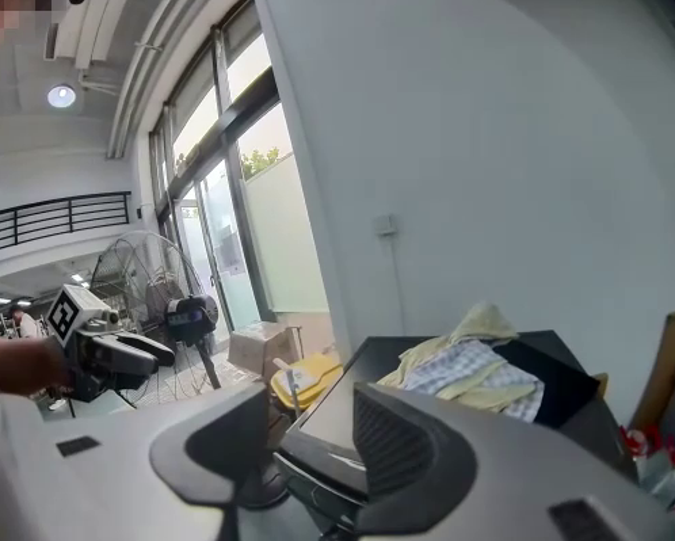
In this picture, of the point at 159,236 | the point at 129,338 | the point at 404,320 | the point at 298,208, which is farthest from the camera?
the point at 159,236

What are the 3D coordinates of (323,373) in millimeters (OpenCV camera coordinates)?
(-66, 543, 1003)

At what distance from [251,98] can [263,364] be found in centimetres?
213.0

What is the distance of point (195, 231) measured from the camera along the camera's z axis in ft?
8.47

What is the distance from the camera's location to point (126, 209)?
3323 millimetres

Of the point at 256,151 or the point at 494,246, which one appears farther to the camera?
the point at 256,151

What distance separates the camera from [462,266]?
761mm

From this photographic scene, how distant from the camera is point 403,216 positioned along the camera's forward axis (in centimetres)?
84.5

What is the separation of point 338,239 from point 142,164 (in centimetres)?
472.6

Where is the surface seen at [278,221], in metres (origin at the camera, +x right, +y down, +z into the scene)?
(-0.484, -0.413, 1.648)

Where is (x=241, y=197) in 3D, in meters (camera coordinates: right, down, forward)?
(-0.894, -0.716, 1.783)

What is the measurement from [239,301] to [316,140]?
1.86 metres

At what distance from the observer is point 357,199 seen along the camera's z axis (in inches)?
36.53

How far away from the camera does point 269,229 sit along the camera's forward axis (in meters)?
1.72

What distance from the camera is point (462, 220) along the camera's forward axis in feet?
2.41

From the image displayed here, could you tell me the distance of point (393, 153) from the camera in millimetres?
810

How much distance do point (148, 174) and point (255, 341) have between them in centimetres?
435.8

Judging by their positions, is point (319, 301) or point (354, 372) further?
point (319, 301)

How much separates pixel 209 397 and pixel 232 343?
5.622 feet

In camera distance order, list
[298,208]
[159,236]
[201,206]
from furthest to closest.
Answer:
[159,236] → [201,206] → [298,208]

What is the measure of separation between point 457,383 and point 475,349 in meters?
0.10

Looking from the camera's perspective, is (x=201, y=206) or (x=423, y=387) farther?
(x=201, y=206)

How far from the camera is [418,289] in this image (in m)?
0.86
